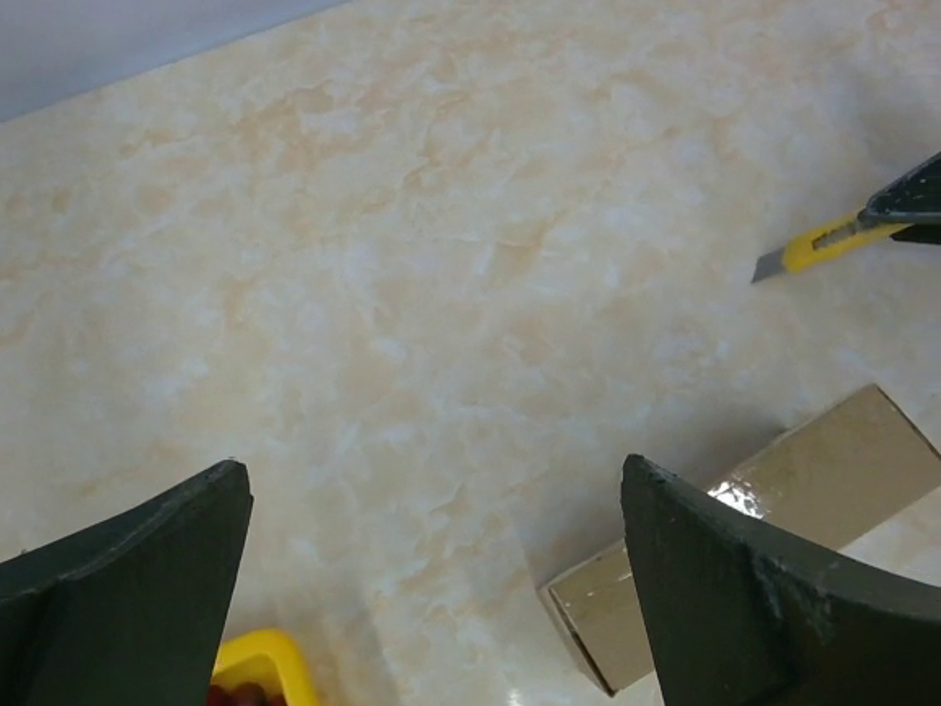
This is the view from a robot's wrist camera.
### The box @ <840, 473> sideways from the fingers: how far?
It's 18.2 centimetres right.

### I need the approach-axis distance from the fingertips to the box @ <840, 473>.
Approximately 7.4 centimetres.

